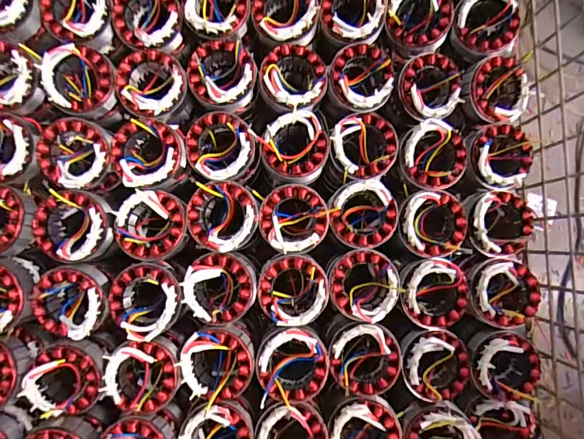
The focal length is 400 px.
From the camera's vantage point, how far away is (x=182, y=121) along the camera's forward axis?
56.9cm

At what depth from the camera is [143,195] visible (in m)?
0.49

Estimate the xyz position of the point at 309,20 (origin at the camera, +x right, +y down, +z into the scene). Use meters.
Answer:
(0.022, -0.252, 0.511)

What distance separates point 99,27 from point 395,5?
384 mm

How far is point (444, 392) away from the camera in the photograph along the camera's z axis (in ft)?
1.66

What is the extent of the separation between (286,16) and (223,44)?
0.11m

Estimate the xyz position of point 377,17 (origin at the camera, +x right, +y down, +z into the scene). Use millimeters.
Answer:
(111, -261, 521)

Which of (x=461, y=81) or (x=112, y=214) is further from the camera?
(x=461, y=81)

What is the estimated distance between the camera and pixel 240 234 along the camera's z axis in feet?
1.61

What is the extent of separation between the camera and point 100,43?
20.83 inches

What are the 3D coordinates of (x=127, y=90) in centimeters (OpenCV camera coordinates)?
(-20.4, -16.0, 49.7)

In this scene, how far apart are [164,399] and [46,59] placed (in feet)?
1.42

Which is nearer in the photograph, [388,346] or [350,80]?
[388,346]

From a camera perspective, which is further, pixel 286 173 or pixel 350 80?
pixel 350 80

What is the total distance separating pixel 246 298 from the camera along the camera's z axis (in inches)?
19.06

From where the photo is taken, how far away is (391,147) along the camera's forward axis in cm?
52.0

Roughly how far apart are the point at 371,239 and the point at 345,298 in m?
0.08

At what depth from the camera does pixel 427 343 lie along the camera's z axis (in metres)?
0.49

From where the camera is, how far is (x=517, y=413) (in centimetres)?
52.3

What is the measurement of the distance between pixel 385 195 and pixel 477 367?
244 mm

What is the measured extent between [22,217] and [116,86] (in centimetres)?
19.6
